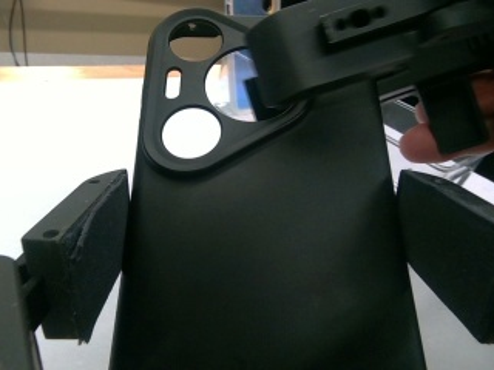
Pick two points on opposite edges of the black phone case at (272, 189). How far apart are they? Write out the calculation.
Real span ≈ 7.1 cm
Endpoints: (133, 188), (392, 190)
Span in pixels = √((392 − 133)² + (190 − 188)²) = 259 px
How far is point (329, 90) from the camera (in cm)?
9.3
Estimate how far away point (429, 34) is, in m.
0.086
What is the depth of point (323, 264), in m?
0.085
